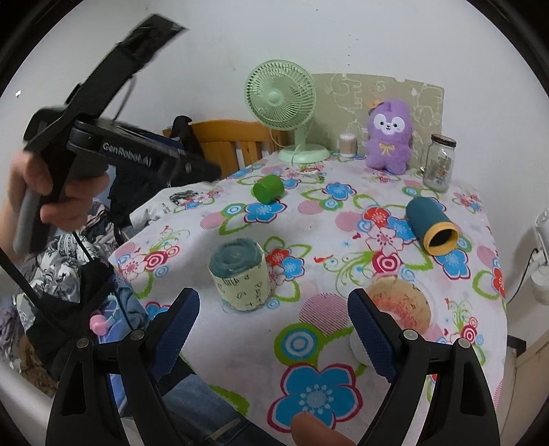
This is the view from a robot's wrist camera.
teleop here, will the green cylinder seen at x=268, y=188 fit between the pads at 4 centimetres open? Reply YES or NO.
NO.
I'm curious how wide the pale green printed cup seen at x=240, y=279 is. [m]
0.061 metres.
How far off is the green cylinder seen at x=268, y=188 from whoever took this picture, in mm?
423 millimetres.
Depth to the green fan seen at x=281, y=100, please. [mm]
482 millimetres.
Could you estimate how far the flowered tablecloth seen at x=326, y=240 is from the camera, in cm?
33.7 centimetres.
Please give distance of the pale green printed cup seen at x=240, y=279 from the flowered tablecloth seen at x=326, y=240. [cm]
17.7 centimetres.
